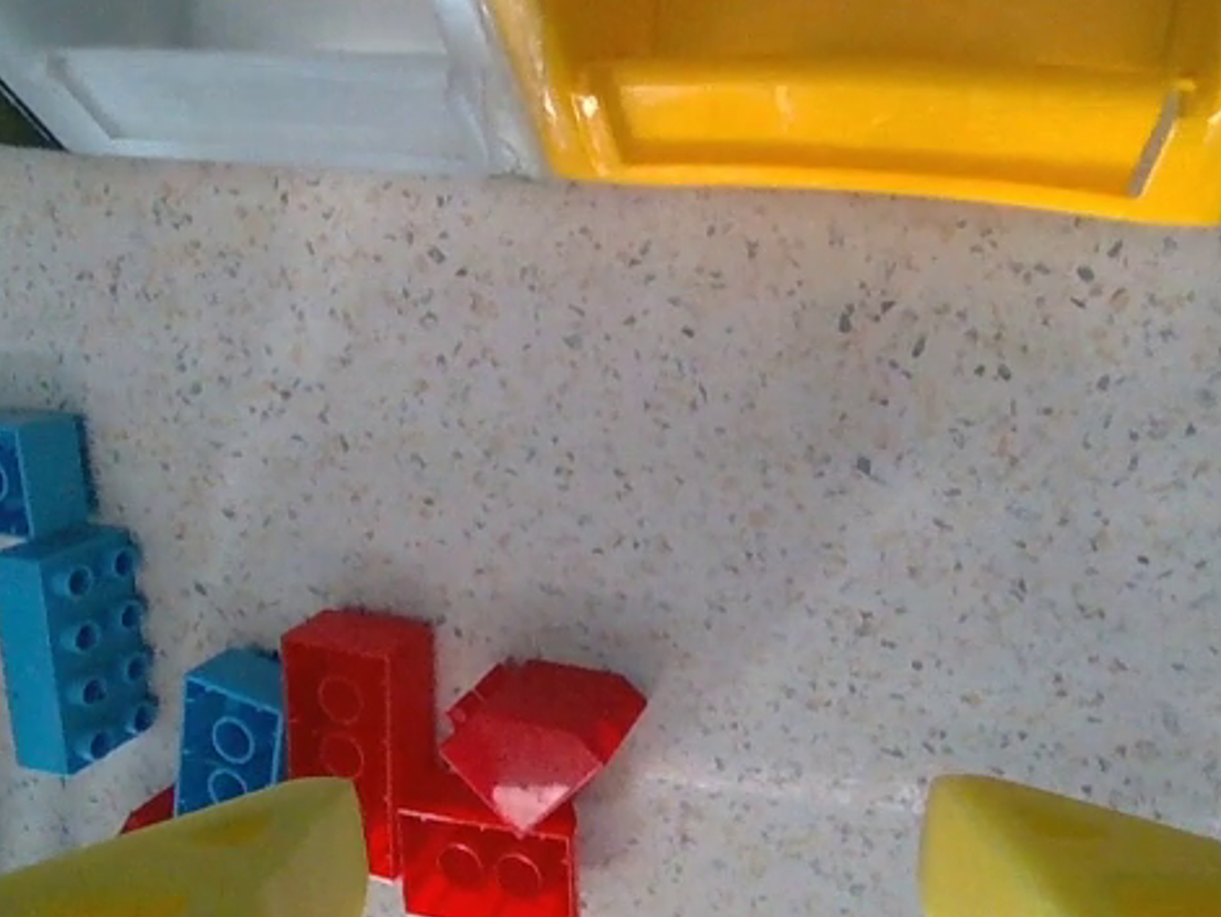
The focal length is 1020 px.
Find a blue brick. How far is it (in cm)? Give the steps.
Position in the image: (68, 609)
Edges: (59, 534), (92, 762)
Size in the image = sqrt((92 - 59)**2 + (762 - 534)**2) = 230 px
Physical size ~ 6.4 cm
Depth = focal length * physical size / size in the image = 1020 * 6.4 / 230 = 28.4 cm
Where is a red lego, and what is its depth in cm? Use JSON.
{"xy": [474, 874], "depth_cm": 25.3}
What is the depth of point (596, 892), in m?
0.269
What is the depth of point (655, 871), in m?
0.262
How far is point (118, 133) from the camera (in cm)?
22.3
